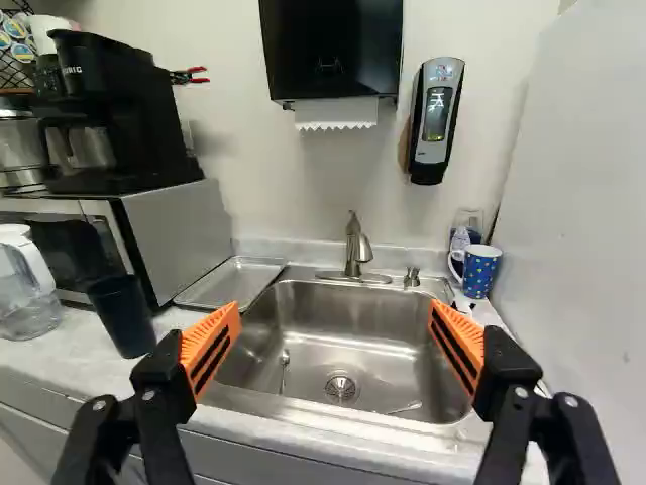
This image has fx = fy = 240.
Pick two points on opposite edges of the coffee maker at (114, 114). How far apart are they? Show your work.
Real size ≈ 32.3 cm
Opposite edges: (102, 37), (126, 192)
Size in pixels = √((126 − 102)² + (192 − 37)²) = 157 px
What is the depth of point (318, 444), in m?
0.371
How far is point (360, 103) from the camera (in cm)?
55.1
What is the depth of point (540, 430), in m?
0.103
